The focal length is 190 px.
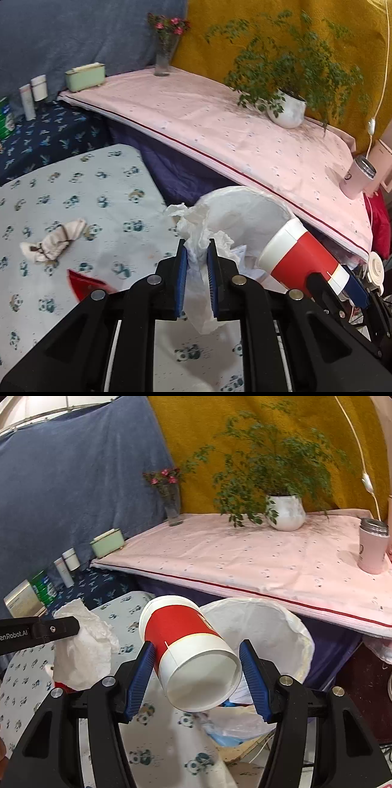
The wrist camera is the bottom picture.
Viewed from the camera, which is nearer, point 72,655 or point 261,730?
point 72,655

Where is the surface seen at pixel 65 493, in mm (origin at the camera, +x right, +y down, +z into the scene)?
(-769, -589, 791)

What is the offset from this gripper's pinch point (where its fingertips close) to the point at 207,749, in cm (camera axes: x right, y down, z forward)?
(1.2, 15.7, 4.7)

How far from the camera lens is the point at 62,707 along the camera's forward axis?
0.050m

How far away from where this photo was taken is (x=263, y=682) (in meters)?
0.073

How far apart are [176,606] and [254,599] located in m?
0.265

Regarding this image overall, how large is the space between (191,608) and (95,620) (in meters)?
0.112

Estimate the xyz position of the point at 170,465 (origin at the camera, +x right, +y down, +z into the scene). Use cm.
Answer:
(-16.6, -82.0, 100.5)

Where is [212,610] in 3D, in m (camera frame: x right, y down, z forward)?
(0.034, 0.040, 0.396)

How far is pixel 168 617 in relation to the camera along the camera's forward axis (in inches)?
5.22

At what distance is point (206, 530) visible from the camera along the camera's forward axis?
2.741 ft

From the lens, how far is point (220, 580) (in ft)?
1.397

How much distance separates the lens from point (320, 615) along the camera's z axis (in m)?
0.280

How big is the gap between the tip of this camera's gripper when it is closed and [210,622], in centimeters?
28.0

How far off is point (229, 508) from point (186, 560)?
0.299 m

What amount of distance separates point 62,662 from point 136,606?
0.361 m

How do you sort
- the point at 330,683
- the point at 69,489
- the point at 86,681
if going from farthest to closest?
the point at 69,489 → the point at 330,683 → the point at 86,681

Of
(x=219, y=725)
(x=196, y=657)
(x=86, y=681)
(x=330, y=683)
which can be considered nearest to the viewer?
(x=196, y=657)

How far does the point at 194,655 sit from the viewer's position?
0.315 ft

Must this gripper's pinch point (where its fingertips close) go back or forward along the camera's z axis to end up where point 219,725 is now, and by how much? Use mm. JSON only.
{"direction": "forward", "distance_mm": 84}

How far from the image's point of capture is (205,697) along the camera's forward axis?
108mm

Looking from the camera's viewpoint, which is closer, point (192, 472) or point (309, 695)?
point (309, 695)

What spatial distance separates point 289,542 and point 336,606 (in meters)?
0.325

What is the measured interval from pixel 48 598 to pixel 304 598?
1182mm

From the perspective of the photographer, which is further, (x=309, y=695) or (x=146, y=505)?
(x=146, y=505)

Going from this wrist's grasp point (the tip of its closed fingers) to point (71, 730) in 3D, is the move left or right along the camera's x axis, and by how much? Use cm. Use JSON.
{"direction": "left", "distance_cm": 5.4}

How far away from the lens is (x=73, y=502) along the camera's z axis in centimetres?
85.3
